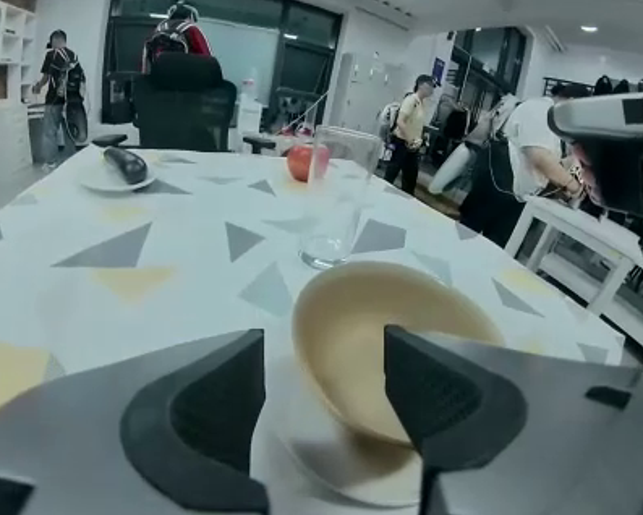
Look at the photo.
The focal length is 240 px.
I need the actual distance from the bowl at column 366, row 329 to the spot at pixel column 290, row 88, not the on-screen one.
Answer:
about 166.9 in
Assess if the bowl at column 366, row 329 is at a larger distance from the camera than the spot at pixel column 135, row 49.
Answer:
no
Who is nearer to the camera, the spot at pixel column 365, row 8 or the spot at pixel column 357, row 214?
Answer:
the spot at pixel column 357, row 214
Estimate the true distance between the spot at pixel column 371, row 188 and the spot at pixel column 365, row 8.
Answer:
about 170.0 in
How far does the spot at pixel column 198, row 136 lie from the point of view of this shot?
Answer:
about 39.8 in
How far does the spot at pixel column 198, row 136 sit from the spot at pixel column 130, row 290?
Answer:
about 44.3 in
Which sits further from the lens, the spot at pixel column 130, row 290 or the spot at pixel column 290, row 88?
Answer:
the spot at pixel column 290, row 88
